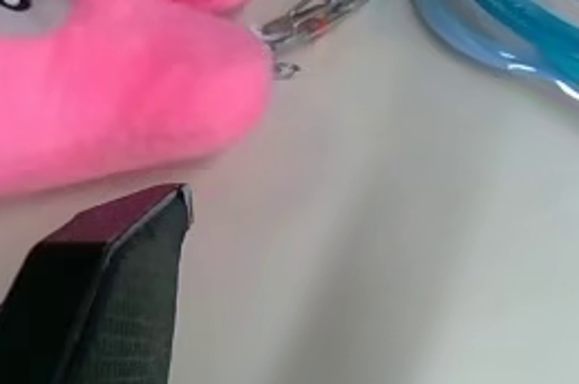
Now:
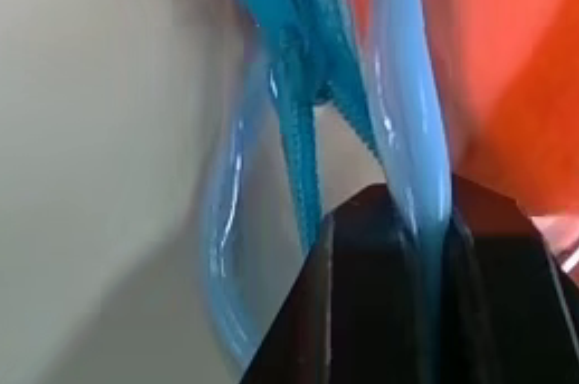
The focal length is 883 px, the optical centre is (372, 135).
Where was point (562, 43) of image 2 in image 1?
out of view
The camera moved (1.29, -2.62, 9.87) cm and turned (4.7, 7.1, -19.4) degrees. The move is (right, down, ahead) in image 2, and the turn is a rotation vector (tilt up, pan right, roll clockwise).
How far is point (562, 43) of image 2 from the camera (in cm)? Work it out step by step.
In image 1: out of view, so can't triangulate
Depth: about 11.3 cm
